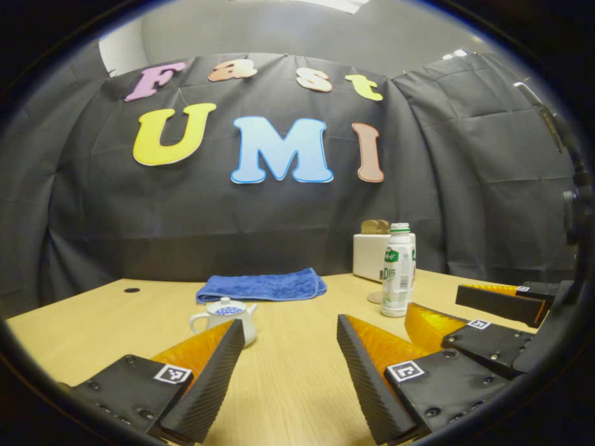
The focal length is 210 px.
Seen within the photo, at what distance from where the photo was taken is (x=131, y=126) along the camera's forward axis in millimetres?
612

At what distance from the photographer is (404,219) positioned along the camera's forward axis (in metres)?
0.86

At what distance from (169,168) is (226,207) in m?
0.30

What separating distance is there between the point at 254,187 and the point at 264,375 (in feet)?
2.12

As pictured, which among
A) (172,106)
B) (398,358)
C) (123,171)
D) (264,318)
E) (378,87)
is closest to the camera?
(398,358)

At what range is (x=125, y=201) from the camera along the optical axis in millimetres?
595

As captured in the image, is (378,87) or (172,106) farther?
(378,87)

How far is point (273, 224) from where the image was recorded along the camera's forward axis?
2.364 feet

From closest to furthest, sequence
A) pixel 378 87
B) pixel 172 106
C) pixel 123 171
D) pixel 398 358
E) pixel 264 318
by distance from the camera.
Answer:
pixel 398 358 → pixel 264 318 → pixel 123 171 → pixel 172 106 → pixel 378 87

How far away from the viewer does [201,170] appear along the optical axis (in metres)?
0.67

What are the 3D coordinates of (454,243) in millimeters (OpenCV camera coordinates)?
(685, 92, 697)

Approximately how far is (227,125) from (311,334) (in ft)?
2.76

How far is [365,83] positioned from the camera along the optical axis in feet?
3.11

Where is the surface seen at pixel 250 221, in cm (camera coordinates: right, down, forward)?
(-16.2, -0.6, 70.3)

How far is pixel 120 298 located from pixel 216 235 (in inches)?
16.36

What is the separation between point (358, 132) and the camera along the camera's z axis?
2.818 feet

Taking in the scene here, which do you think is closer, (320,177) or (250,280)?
(250,280)

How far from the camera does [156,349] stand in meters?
0.22

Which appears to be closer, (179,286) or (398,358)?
(398,358)

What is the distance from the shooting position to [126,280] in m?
0.57

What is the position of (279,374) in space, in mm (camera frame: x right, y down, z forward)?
(-20, 224, 199)

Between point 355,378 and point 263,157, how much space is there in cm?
77.2

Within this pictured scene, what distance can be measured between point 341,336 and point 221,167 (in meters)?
0.72
